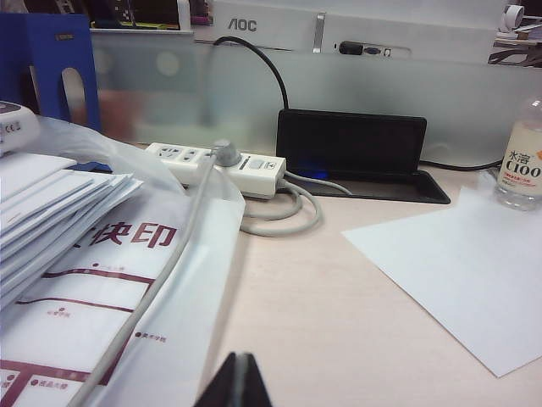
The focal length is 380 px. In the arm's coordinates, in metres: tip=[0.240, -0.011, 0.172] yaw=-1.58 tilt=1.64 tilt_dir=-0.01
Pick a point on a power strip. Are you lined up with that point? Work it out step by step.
Power strip: pixel (255, 175)
Where the gripper would land if it went straight down: below the picture
Error right in the picture ≈ -0.021 m
Error up in the picture ≈ 0.371 m
Picture right, in the arm's axes = (cos(yaw), sin(yaw)) = (cos(-1.58), sin(-1.58)) = (-0.009, -1.000)
Picture up, in the arm's axes = (-sin(yaw), cos(yaw)) = (1.000, -0.009)
Move = error right · picture right + error up · picture up = -0.021 · (-0.009, -1.000) + 0.371 · (1.000, -0.009) = (0.371, 0.018) m
Goal = tip + move = (0.240, -0.011) + (0.371, 0.018) = (0.611, 0.007) m
Distance to move = √(0.371² + 0.018²) = 0.371 m
Lined up (within 0.02 m)? 0.371 ≥ 0.02, so no
